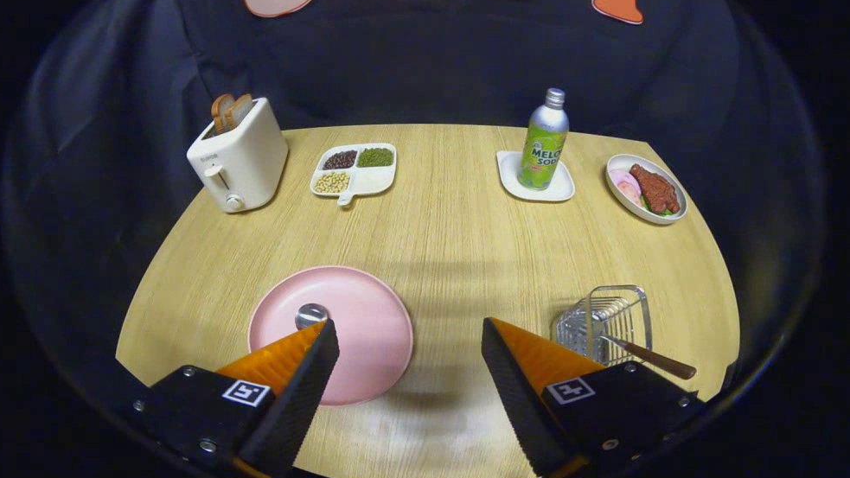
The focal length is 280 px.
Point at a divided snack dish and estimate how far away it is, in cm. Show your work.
Position in the image: (371, 177)
Endpoints: (310, 178), (396, 170)
Span in the image = √((396 - 310)² + (178 - 170)²) = 86 px
Actual span ≈ 16.4 cm
Depth = focal length · actual span / span in the image = 280 · 16.4 / 86 = 53.4 cm
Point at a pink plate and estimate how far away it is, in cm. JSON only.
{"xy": [363, 305], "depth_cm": 32.6}
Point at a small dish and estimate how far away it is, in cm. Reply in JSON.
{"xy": [624, 160], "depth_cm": 47.0}
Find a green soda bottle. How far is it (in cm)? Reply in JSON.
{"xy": [547, 128], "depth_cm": 35.9}
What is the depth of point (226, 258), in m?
0.397
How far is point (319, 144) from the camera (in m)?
0.640
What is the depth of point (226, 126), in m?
0.402
